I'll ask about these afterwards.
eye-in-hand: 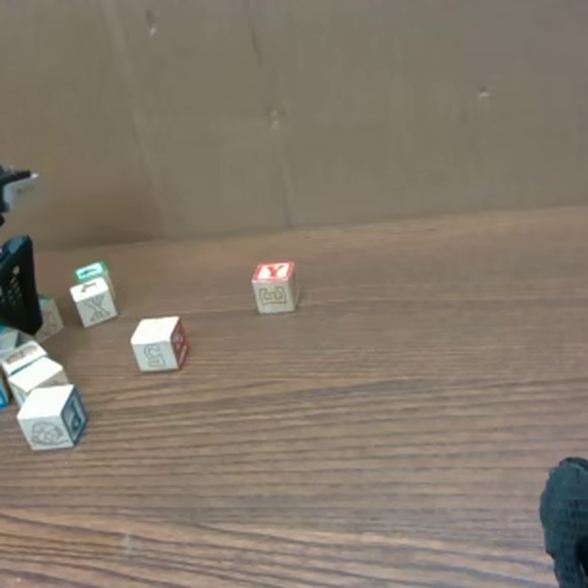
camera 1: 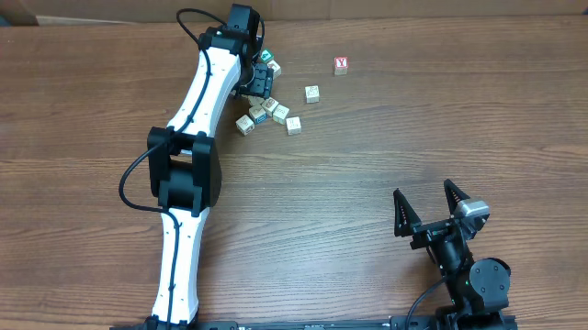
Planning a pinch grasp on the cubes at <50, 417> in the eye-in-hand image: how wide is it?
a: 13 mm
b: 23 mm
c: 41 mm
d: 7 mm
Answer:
c
